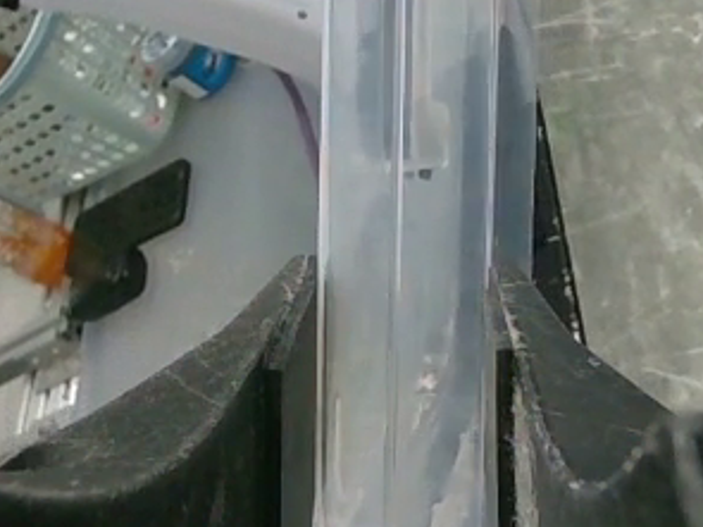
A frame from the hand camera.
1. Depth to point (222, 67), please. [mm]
940
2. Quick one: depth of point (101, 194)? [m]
1.01
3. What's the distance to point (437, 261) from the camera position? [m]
0.15
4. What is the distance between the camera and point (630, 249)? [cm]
56
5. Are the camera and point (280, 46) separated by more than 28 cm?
Yep
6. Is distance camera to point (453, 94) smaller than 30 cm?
Yep
